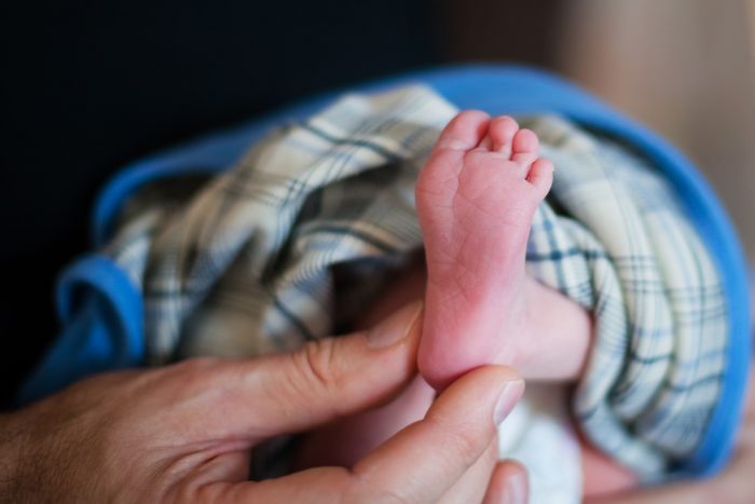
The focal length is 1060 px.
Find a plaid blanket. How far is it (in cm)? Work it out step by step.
Pixel: (369, 229)
Endpoints: (127, 207), (723, 311)
Size in pixels = √((723 − 127)² + (311 − 207)²) = 605 px
Physical size ≈ 22.0 cm
Depth = focal length × physical size ÷ size in pixels = 1060 × 22.0 ÷ 605 = 38.5 cm
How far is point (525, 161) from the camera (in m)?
0.31
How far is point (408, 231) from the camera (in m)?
0.37
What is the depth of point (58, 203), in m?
0.46
